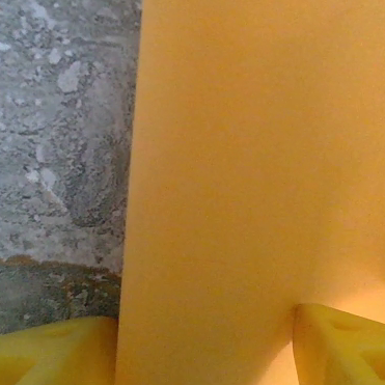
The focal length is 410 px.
the paper located at (269, 113) observed depth (centimetres): 7.5
the point at (244, 174) range from camera (centimetres): 7.9
straight-line distance the point at (301, 222) to the paper located at (269, 113) (centimetres): 2.5
the point at (9, 125) distance from viewpoint (centimetres): 6.8
range to the point at (189, 87) (centimetres): 7.0
distance from camera to the point at (78, 75) (centimetres): 6.7
measured depth of the point at (301, 222) (centimetres): 8.6
the point at (174, 358) z distance from camera (centimetres): 8.9
